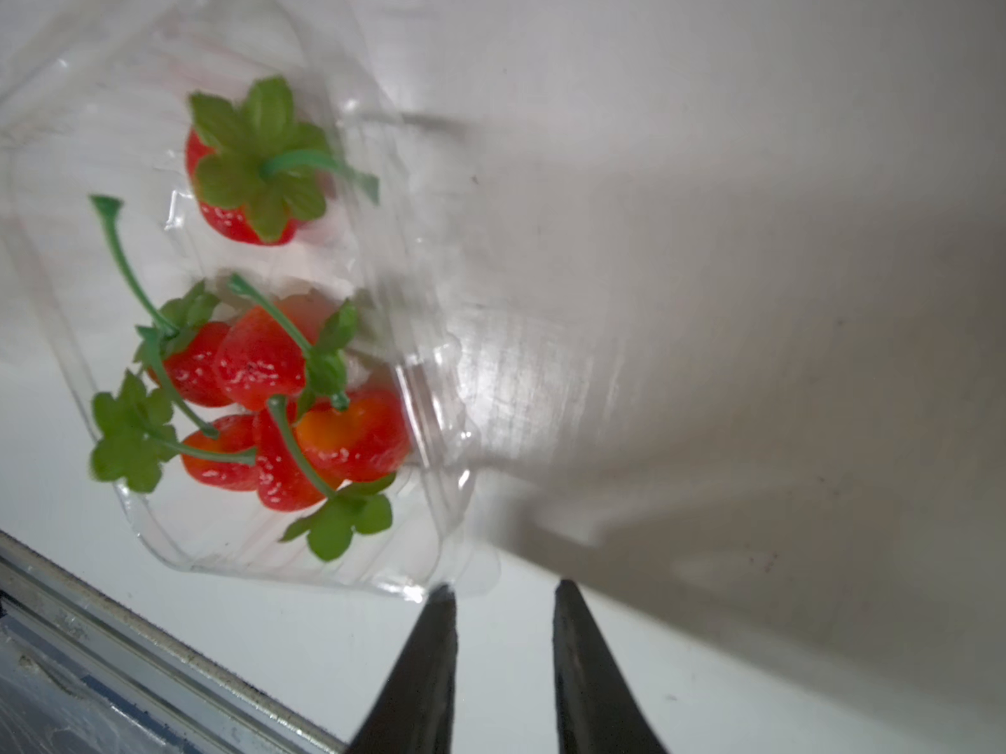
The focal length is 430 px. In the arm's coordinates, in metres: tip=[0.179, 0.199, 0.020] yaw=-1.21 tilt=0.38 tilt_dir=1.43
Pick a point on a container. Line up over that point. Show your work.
Container: pixel (102, 135)
Spot straight below the gripper: (511, 563)
Error right in the image ≈ -0.109 m
Error up in the image ≈ 0.098 m
Image right, in the arm's axes = (cos(yaw), sin(yaw)) = (cos(-1.21), sin(-1.21)) = (0.353, -0.936)
Image up, in the arm's axes = (-sin(yaw), cos(yaw)) = (0.936, 0.353)
Move = error right × image right + error up × image up = -0.109 × (0.353, -0.936) + 0.098 × (0.936, 0.353) = (0.053, 0.137) m
New position = tip + move = (0.179, 0.199) + (0.053, 0.137) = (0.232, 0.336) m
Distance to move = √(0.053² + 0.137²) = 0.147 m
Already lined up (within 0.02 m)? 0.147 ≥ 0.02, so no
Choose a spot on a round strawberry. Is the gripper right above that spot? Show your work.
Round strawberry: pixel (357, 442)
Spot straight below the gripper: (511, 563)
Error right in the image ≈ -0.030 m
Error up in the image ≈ 0.035 m
Image right, in the arm's axes = (cos(yaw), sin(yaw)) = (cos(-1.21), sin(-1.21)) = (0.353, -0.936)
Image up, in the arm's axes = (-sin(yaw), cos(yaw)) = (0.936, 0.353)
Move = error right × image right + error up × image up = -0.030 × (0.353, -0.936) + 0.035 × (0.936, 0.353) = (0.022, 0.040) m
New position = tip + move = (0.179, 0.199) + (0.022, 0.040) = (0.201, 0.239) m
Distance to move = √(0.022² + 0.040²) = 0.046 m
Lined up (within 0.02 m)? 0.046 ≥ 0.02, so no
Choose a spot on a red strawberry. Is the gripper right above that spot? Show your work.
Red strawberry: pixel (234, 477)
Spot straight below the gripper: (511, 563)
Error right in the image ≈ -0.070 m
Error up in the image ≈ 0.019 m
Image right, in the arm's axes = (cos(yaw), sin(yaw)) = (cos(-1.21), sin(-1.21)) = (0.353, -0.936)
Image up, in the arm's axes = (-sin(yaw), cos(yaw)) = (0.936, 0.353)
Move = error right × image right + error up × image up = -0.070 × (0.353, -0.936) + 0.019 × (0.936, 0.353) = (-0.007, 0.072) m
New position = tip + move = (0.179, 0.199) + (-0.007, 0.072) = (0.172, 0.271) m
Distance to move = √((-0.007)² + 0.072²) = 0.072 m
Lined up (within 0.02 m)? 0.072 ≥ 0.02, so no
